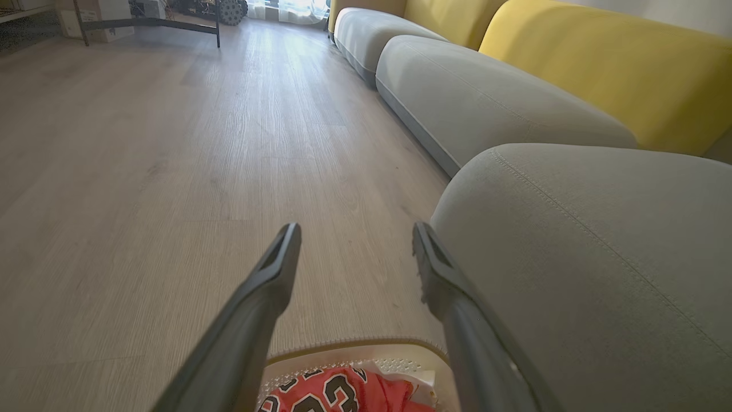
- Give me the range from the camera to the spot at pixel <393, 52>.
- 140.0 cm
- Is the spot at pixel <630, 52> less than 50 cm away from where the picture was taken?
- no
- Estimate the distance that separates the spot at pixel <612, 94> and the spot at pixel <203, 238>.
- 137.4 cm
